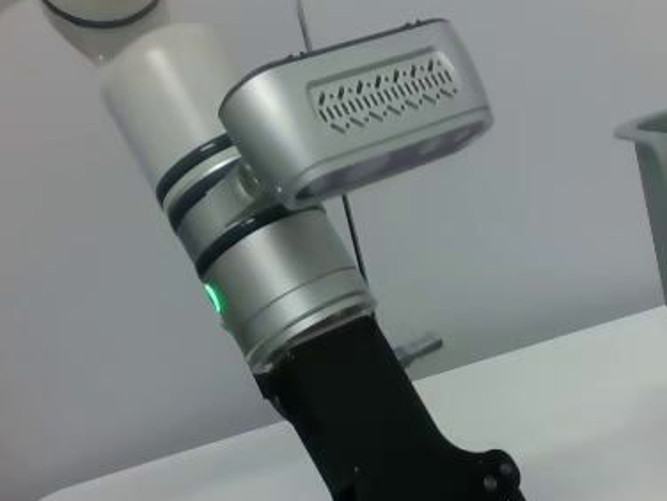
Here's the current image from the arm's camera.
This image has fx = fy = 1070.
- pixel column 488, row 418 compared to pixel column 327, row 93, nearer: pixel column 327, row 93
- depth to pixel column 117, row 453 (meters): 0.82
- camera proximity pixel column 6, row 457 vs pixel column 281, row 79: pixel column 281, row 79
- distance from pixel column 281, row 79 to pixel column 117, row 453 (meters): 0.51
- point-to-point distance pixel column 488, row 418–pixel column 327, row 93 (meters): 0.38
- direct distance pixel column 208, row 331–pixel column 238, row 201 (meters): 0.41
